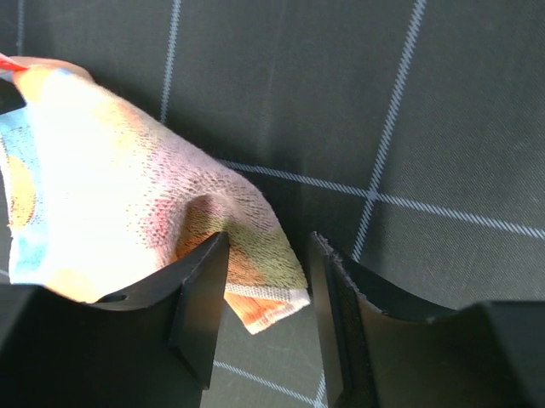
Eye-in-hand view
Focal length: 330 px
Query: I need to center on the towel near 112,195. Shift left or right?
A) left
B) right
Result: A)
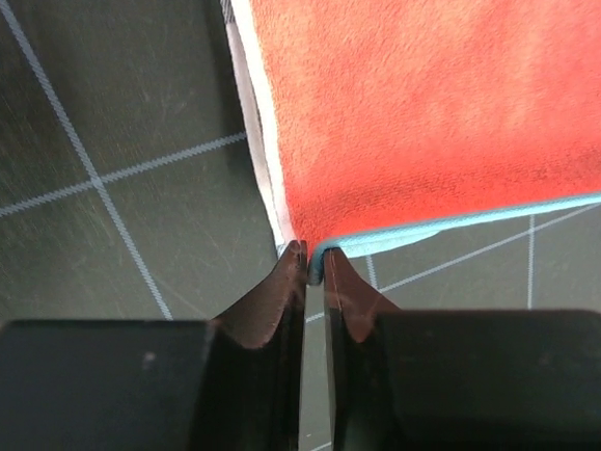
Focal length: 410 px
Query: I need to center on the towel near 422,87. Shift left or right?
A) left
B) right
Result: B)
